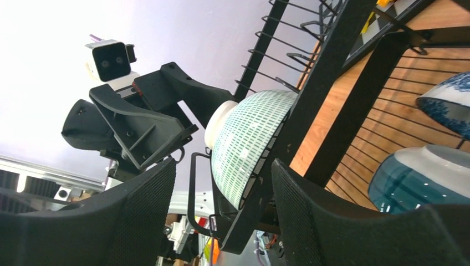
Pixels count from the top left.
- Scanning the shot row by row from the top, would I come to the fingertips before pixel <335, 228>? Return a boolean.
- True
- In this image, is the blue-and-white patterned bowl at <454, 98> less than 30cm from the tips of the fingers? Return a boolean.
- True
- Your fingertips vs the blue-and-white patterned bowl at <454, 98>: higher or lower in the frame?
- Lower
